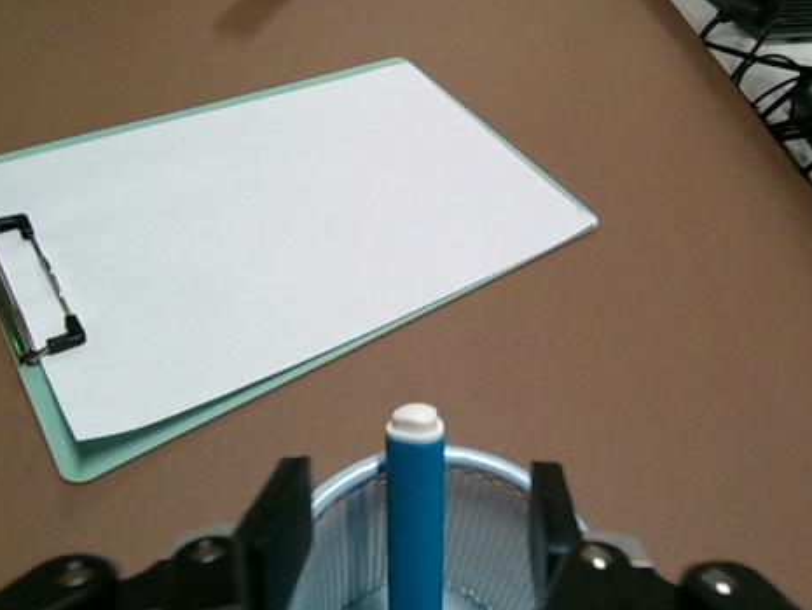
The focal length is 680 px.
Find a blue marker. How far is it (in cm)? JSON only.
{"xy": [416, 430], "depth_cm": 16.7}
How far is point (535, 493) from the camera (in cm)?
14.0
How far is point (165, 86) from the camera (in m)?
0.459
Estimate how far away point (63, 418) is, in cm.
27.8
